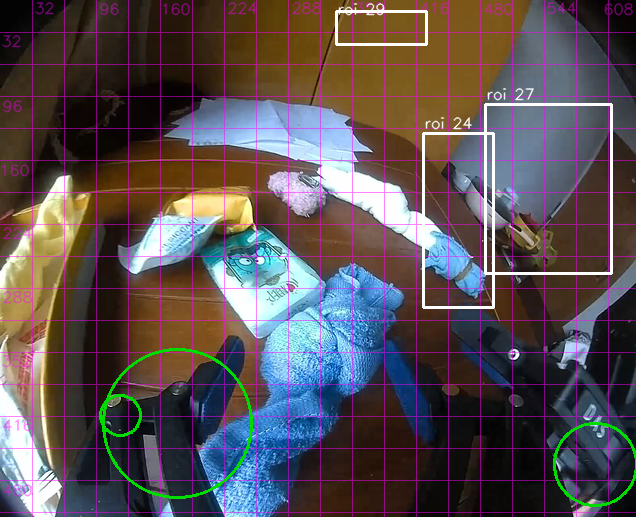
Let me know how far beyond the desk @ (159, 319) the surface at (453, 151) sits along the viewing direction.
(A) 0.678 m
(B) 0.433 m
(B) 0.433 m
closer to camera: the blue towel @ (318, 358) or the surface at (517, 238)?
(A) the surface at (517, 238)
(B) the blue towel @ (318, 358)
(B) the blue towel @ (318, 358)
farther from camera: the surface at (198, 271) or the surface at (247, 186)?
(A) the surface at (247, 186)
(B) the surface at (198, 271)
(A) the surface at (247, 186)
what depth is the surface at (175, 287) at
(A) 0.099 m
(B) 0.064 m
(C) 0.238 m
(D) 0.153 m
(D) 0.153 m
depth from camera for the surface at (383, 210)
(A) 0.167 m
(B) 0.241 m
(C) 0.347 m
(B) 0.241 m
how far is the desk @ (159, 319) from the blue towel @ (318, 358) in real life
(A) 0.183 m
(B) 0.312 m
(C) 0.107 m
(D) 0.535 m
(C) 0.107 m
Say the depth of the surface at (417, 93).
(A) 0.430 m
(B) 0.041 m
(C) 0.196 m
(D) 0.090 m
(A) 0.430 m
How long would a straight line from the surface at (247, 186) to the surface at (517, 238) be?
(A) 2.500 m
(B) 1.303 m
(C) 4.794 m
(B) 1.303 m
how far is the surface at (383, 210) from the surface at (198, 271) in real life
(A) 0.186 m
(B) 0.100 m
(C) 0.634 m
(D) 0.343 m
(A) 0.186 m
